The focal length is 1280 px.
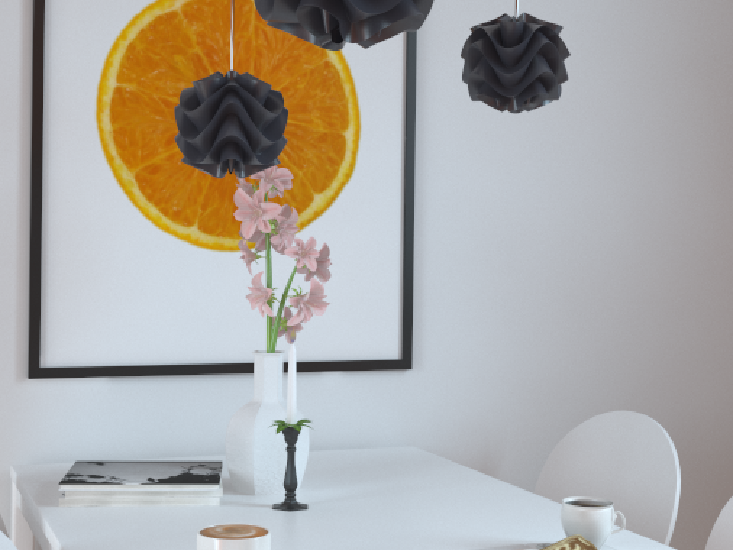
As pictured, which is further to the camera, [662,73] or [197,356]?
[662,73]

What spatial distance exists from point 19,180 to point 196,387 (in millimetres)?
540

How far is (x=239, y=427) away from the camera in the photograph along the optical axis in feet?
7.24

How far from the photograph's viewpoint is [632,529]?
97.8 inches

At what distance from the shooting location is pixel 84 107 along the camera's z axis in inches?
97.6

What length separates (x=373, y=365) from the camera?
2712 mm

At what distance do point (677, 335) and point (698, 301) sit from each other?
0.32ft

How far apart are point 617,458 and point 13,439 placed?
1.19m

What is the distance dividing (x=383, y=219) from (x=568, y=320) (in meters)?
0.51

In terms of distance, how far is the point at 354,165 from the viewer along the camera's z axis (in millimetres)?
2689

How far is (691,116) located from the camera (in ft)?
9.86

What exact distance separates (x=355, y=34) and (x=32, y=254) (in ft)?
2.85

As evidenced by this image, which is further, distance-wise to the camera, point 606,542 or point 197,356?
point 197,356

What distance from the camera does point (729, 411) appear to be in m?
3.07

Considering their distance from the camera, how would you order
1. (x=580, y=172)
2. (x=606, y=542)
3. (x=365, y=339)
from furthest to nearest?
(x=580, y=172), (x=365, y=339), (x=606, y=542)

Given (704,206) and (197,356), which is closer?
(197,356)

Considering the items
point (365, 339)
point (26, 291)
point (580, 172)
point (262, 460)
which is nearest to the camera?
point (262, 460)

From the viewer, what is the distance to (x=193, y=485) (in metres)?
2.08

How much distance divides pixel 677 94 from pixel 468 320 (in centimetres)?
74

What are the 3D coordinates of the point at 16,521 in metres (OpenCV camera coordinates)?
(-0.65, 0.46, 2.40)

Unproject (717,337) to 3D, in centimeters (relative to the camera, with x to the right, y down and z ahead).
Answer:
(83, 15, 305)

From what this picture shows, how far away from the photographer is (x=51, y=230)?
247cm

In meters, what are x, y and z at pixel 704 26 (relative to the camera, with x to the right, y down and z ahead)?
(0.79, -0.58, 3.01)
